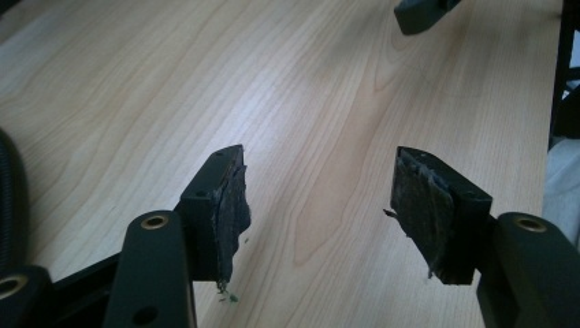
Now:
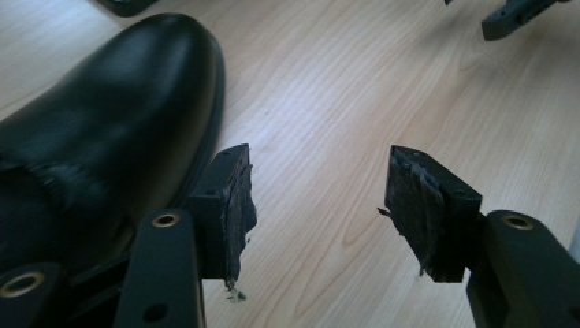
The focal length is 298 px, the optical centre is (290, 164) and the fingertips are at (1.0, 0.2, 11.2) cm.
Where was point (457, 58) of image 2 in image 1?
[372, 73]
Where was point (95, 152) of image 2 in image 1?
out of view
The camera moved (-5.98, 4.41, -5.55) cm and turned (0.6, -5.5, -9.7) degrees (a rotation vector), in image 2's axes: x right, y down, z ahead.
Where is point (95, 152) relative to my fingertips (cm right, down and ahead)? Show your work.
In image 1: out of view, so can't triangulate
Depth by eye ≈ 13.4 cm
Right of the camera = (x - centre x) · depth / focal length = (95 - 290) · 13.4 / 298 = -8.8 cm
Down from the camera = (y - centre y) · depth / focal length = (152 - 164) · 13.4 / 298 = -0.5 cm
From the fingertips = (right, down, depth) - fingertips = (-8.8, -0.5, 13.4) - (1.0, 0.2, 11.2) = (-9.8, -0.7, 2.2) cm
If I closed now, would that point be between the fingertips? no
